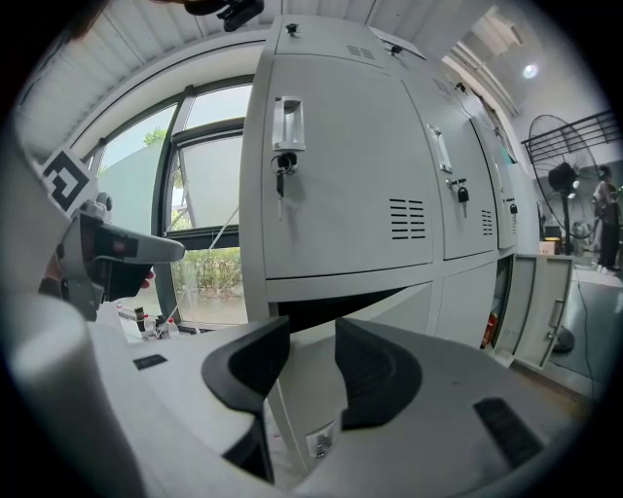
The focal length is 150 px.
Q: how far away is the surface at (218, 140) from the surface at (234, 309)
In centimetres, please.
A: 144.1
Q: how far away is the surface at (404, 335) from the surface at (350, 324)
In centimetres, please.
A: 3.4
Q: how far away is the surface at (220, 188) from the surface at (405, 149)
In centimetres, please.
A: 121.9
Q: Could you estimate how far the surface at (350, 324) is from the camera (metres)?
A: 0.086
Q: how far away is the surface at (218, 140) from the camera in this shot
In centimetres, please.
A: 90.3
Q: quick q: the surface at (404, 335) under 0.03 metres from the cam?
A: No.
